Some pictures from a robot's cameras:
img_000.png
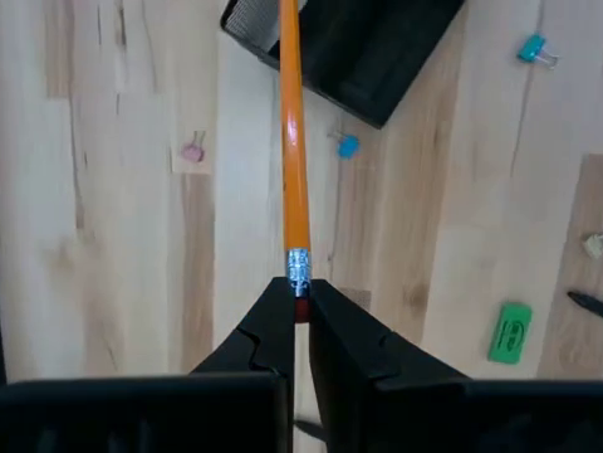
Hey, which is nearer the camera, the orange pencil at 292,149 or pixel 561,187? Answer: the orange pencil at 292,149
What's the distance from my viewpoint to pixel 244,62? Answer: 30.5 cm
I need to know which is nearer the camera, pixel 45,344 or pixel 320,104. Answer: pixel 320,104
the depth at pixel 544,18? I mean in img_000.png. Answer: 27.8 cm
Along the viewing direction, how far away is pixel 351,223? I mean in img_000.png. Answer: 32.1 cm
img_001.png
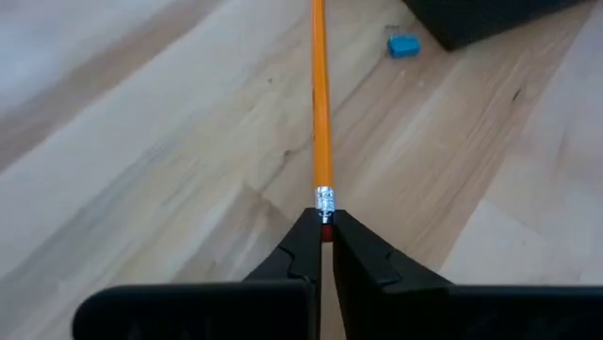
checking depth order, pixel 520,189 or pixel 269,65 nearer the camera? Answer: pixel 520,189
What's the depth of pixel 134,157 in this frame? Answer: 14.0 cm
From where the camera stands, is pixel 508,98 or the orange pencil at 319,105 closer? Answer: the orange pencil at 319,105
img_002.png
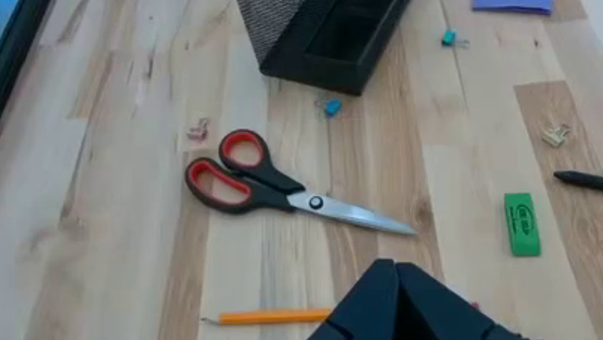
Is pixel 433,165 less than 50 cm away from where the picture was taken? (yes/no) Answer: yes
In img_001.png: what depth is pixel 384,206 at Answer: 12.9 cm
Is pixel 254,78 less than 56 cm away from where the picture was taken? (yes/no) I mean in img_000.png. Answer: yes
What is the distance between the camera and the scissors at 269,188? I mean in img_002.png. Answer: 39.7 cm
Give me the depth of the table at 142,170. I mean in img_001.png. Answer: 13.7 cm
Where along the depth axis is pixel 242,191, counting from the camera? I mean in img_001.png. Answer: 13.3 cm
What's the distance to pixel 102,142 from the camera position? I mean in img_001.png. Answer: 14.3 cm
